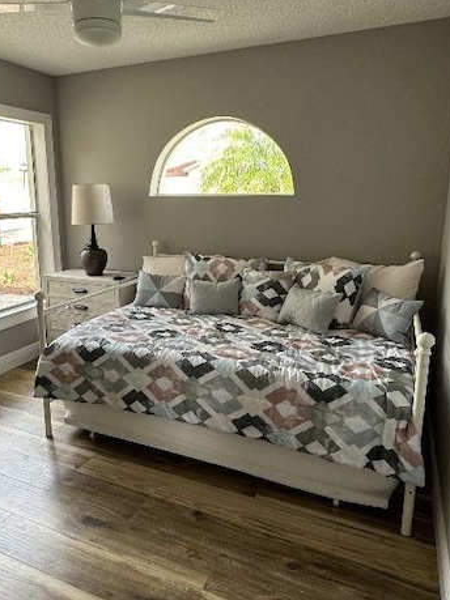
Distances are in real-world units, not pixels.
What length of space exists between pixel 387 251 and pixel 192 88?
1.93 meters

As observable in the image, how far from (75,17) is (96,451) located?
84.5 inches

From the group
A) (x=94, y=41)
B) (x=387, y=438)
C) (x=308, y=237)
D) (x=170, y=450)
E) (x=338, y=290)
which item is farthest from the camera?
(x=308, y=237)

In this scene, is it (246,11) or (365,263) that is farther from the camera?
(365,263)

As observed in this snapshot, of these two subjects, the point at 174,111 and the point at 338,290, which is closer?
the point at 338,290

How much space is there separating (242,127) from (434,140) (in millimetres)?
1363

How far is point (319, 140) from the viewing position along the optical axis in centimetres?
325

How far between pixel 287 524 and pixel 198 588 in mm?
533

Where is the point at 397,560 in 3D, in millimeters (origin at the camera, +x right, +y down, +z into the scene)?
(677, 1049, 1908)

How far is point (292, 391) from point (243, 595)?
82 centimetres

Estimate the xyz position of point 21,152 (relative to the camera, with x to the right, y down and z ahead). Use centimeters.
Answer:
(-182, -131, 372)

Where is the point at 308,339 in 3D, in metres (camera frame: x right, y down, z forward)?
(0.46, 0.22, 2.63)

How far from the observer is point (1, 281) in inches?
144

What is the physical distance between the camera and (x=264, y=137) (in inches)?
137

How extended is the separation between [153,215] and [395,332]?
2158 mm

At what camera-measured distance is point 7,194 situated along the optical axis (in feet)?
11.8

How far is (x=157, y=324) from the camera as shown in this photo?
281 cm

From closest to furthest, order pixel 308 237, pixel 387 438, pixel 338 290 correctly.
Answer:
pixel 387 438
pixel 338 290
pixel 308 237

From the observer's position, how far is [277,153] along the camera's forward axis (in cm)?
345

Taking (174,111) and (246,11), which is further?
(174,111)

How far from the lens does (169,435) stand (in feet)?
7.93

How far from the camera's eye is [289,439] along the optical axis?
82.6 inches

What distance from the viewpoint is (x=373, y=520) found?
2.13 m
